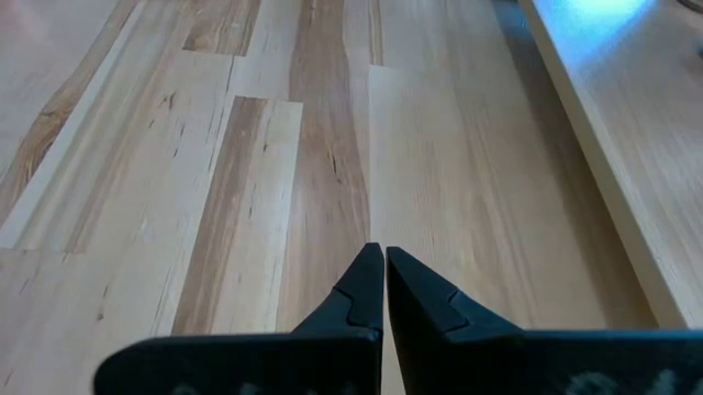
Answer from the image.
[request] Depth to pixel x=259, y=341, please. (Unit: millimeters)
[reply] About 34 mm
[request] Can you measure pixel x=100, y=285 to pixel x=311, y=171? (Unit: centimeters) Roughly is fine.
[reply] About 12 cm
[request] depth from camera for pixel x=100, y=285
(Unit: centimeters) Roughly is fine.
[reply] About 16 cm
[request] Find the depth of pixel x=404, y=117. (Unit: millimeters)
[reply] About 242 mm
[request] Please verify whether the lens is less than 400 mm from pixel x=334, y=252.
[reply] Yes
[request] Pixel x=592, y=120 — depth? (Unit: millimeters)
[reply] About 199 mm
